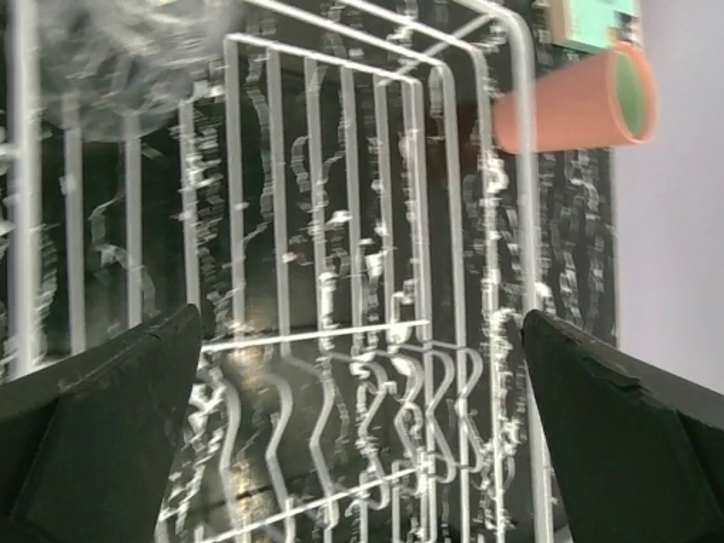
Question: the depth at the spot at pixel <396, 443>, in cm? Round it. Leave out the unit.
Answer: 45

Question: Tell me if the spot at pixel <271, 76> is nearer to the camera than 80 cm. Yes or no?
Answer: Yes.

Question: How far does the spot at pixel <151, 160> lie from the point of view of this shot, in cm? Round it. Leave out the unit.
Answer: 32

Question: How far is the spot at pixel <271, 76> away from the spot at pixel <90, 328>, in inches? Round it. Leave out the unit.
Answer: 8

